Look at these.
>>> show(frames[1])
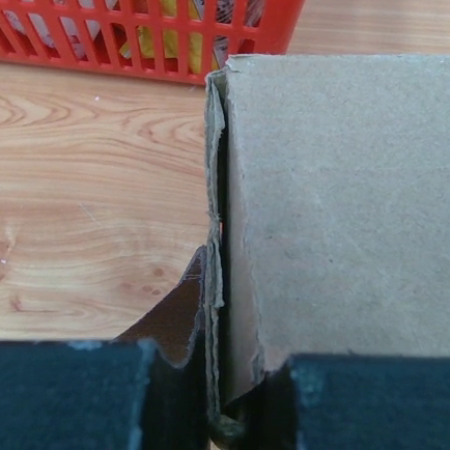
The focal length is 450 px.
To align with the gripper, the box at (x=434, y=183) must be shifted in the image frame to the left.
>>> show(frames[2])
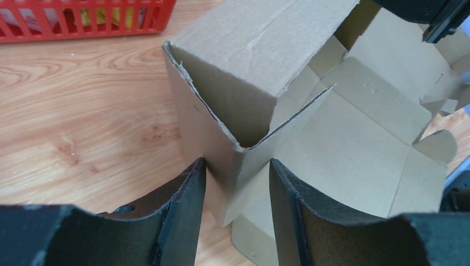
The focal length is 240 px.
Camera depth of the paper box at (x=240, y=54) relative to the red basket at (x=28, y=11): closer.
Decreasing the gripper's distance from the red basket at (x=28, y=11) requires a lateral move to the left.
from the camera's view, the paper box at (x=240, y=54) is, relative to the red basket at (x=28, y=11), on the right.
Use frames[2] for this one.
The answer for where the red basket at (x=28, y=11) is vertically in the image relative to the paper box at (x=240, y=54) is up.
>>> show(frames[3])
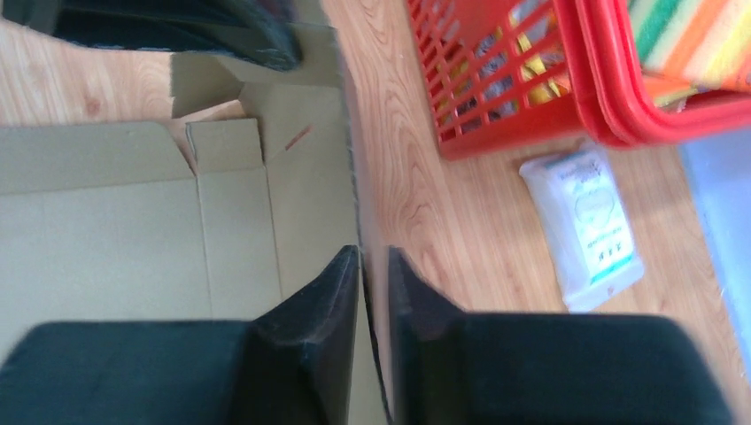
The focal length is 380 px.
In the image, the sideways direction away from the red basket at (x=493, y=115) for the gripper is left.
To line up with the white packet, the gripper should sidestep right.
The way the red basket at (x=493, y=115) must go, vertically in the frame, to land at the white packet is down.
